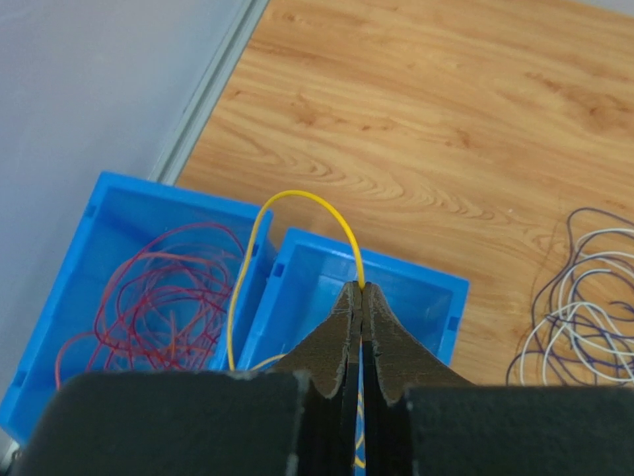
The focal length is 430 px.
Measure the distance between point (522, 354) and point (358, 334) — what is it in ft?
1.217

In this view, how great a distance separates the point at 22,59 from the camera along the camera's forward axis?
0.357 metres

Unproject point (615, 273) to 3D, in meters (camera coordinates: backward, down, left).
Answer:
(-0.417, 0.037, -0.315)

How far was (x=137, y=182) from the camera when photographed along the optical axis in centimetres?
37.7

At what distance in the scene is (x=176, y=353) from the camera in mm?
442

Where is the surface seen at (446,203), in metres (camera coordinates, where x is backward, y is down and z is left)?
(-0.460, -0.038, -0.143)

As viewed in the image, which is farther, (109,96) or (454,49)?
(454,49)

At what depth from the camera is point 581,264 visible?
1.396 ft

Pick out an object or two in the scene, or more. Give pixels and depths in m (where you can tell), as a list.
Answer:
- wood-grain tabletop (493, 128): 0.479 m
- yellow cable (295, 192)

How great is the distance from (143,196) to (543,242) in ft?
1.295

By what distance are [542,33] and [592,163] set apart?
0.182 meters

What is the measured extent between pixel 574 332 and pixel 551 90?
28.5cm

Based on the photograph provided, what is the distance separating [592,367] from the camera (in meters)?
0.389

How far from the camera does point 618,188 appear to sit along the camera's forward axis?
443 mm

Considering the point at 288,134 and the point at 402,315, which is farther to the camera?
the point at 288,134

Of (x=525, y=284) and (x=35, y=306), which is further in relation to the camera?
(x=35, y=306)

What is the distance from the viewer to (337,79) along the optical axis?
51.7 centimetres

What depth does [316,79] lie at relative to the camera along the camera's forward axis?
0.520 metres
